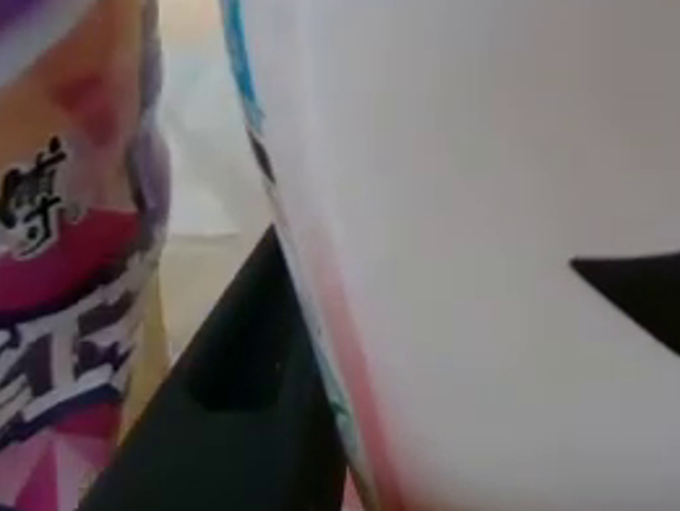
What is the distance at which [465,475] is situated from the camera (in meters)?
0.072

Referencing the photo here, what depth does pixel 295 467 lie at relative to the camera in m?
0.079

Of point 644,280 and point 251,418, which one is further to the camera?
point 251,418

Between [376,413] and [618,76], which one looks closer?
[618,76]

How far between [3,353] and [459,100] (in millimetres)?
71

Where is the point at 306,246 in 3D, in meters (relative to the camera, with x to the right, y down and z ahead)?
(-0.002, -0.001, 0.067)

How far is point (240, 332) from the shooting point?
3.74 inches

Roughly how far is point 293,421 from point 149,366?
2.14 inches

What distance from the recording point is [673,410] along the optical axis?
6.2 centimetres

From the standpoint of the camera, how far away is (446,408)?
0.068 meters

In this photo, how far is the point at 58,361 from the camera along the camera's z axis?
11.1cm

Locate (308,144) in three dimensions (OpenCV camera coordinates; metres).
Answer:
(-0.002, -0.008, 0.060)

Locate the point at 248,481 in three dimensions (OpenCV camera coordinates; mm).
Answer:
(-7, 19, 77)

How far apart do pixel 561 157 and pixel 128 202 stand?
71mm

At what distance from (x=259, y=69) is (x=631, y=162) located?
0.087ft

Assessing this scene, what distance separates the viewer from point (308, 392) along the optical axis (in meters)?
0.086

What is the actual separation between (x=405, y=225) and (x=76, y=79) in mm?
52

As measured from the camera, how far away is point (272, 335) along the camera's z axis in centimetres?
9.6

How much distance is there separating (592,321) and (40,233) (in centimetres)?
6.5

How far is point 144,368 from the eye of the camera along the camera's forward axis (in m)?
0.129

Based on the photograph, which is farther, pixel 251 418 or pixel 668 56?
pixel 251 418
